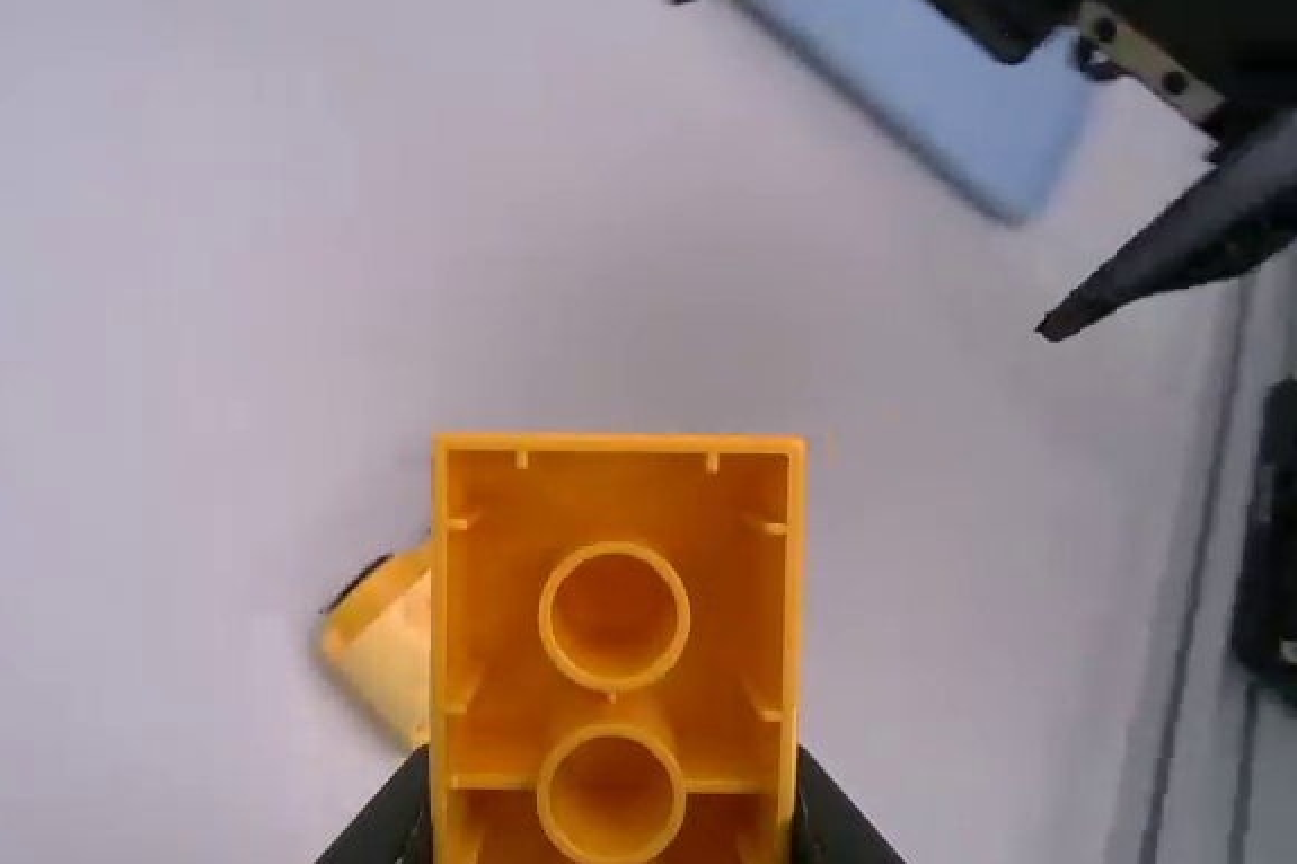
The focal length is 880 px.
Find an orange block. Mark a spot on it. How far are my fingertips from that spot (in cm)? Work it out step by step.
Where the fingertips would meet: pixel (598, 797), depth ≈ 9.5 cm
Orange block: pixel (616, 648), depth ≈ 7.7 cm
Forward = object depth - fingertip depth = 7.7 - 9.5 = -1.8 cm
Right of the fingertips ≈ 0.1 cm
Down from the fingertips ≈ -2.0 cm
Distance = √(forward² + right² + down²) = √((-1.8)² + 0.1² + (-2.0)²) = 2.7 cm
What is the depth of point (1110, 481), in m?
0.466
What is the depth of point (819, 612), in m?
0.360
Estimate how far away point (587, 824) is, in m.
0.074
